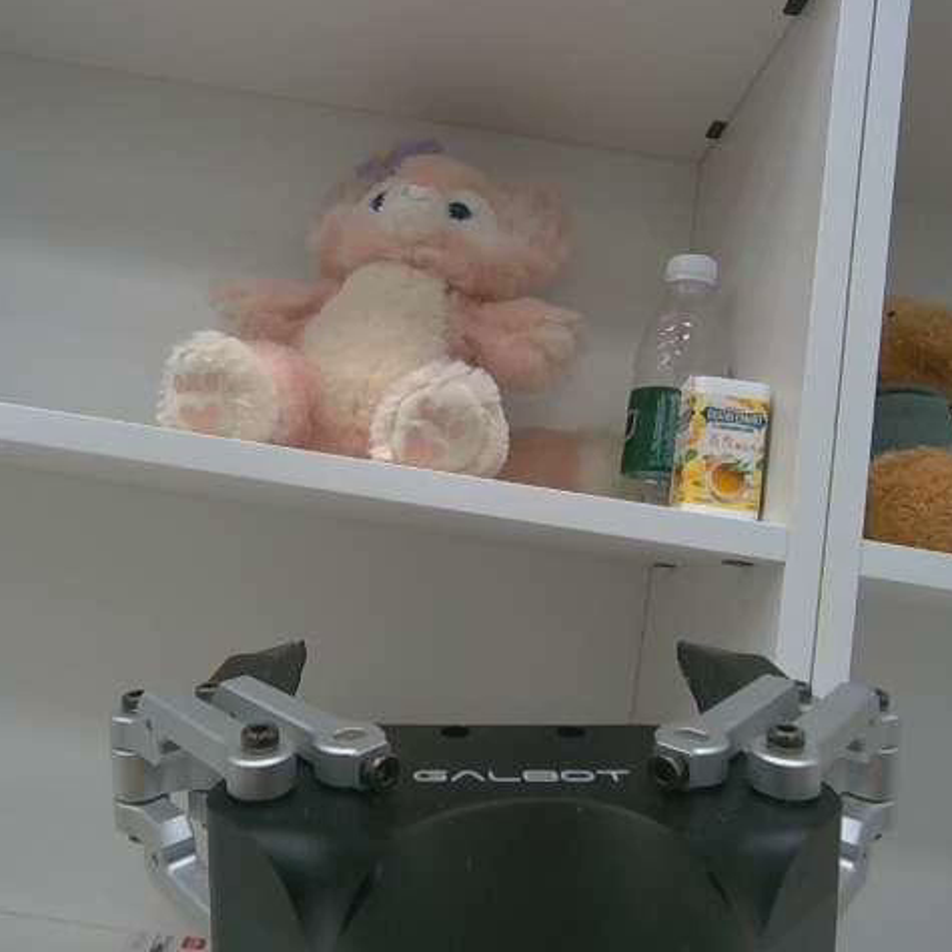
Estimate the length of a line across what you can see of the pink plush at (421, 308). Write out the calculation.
True size ≈ 22.3 cm
Edges: (252, 282), (575, 332)
Apparent size = sqrt((575 - 252)^2 + (332 - 282)^2) = 327 px
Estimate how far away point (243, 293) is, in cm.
53.3
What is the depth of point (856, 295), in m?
0.406
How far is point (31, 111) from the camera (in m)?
0.650
